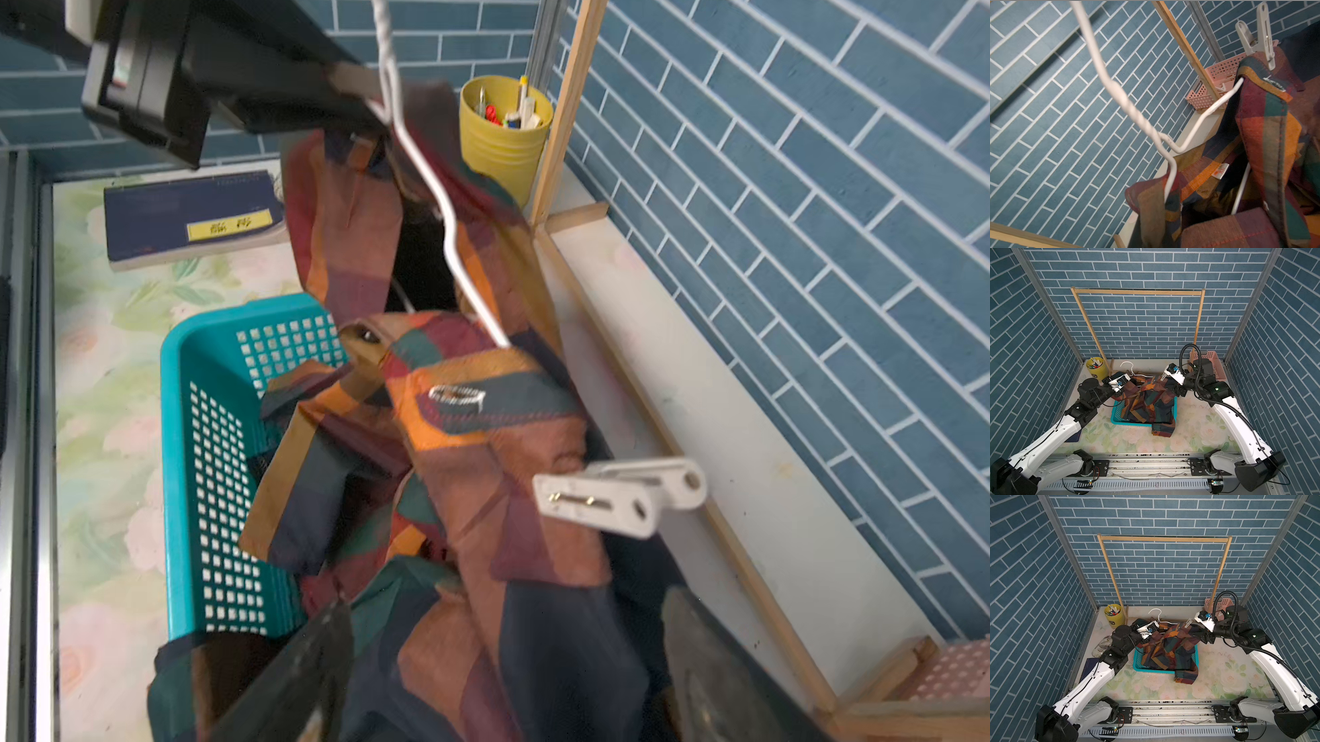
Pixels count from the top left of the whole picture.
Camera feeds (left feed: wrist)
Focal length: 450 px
The left/right displacement of the plaid shirt at column 476, row 438 relative to the tool tip is 0.9 centimetres left.
The along-axis distance from the fingertips to the plaid shirt at column 476, row 438 works out to 7.5 centimetres.
